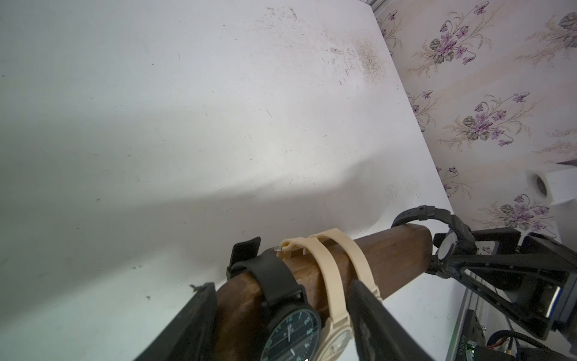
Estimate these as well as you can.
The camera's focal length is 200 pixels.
Query: what's the in-plane offset to the watch near 337,330 from the tool tip's line
A. right by 28 mm and up by 30 mm
B. left by 28 mm and up by 30 mm
C. right by 28 mm and down by 30 mm
D. left by 28 mm and down by 30 mm
Result: C. right by 28 mm and down by 30 mm
Query: What's the spacing between the jaw tips and the dark brown wooden bar stand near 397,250?
A. 58 mm
B. 89 mm
C. 135 mm
Result: C. 135 mm
Query: Camera-to-watch near 337,330 range?
A. 110 mm
B. 65 mm
C. 39 mm
Result: A. 110 mm
